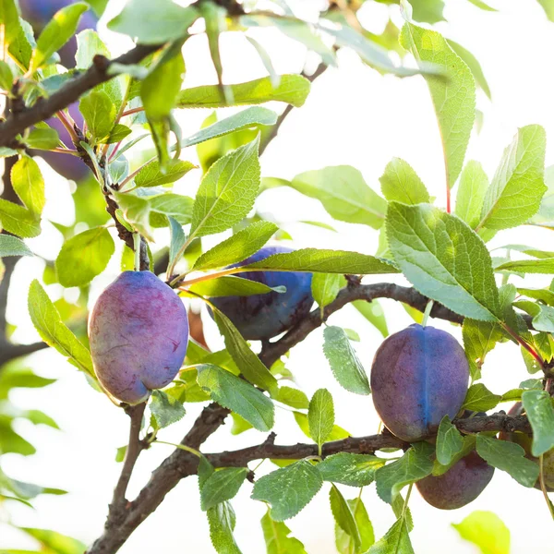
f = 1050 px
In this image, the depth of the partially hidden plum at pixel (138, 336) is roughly 36.3cm.
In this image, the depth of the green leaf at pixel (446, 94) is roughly 39.8cm.
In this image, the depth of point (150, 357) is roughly 36.5cm.
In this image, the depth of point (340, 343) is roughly 41.9cm.
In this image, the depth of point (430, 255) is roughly 35.1cm.
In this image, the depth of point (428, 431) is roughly 38.5cm.
